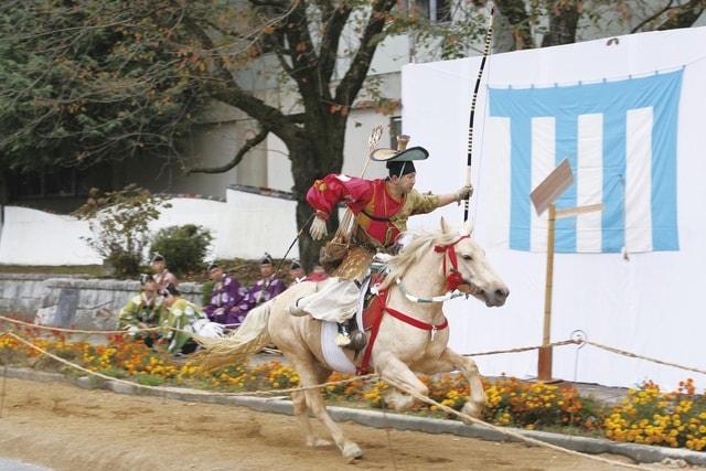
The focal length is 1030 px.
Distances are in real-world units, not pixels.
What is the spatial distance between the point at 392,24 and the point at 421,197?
20.2 feet

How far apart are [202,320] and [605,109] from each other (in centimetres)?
650

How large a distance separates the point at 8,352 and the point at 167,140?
5.30m

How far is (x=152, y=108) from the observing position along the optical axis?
57.9ft

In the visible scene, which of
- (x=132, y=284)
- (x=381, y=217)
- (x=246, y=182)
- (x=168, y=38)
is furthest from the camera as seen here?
(x=246, y=182)

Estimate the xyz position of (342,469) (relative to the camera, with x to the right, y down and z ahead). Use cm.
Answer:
(-8, 185, 820)

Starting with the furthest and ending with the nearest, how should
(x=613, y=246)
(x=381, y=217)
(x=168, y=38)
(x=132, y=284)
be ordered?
(x=132, y=284) > (x=168, y=38) > (x=613, y=246) > (x=381, y=217)

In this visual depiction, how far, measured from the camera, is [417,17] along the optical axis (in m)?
14.1

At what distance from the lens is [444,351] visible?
8.23 metres

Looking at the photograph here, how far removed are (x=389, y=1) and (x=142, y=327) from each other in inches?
237

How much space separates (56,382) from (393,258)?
6.67m

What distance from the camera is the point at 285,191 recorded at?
896 inches

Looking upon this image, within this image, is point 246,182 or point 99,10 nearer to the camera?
point 99,10

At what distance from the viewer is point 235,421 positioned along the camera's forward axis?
10.6 metres

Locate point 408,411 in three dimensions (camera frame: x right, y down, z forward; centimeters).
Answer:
(55, 174, 1020)

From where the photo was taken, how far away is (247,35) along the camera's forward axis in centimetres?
1468

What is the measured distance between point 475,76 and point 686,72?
2509mm

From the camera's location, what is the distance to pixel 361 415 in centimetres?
1028

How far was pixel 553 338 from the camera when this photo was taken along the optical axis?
11.4 meters

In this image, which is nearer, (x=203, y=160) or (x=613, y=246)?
(x=613, y=246)

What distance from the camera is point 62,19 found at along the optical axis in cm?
1609

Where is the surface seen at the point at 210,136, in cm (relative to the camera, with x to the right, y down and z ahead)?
(-342, -237, 2472)

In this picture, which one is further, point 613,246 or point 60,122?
point 60,122
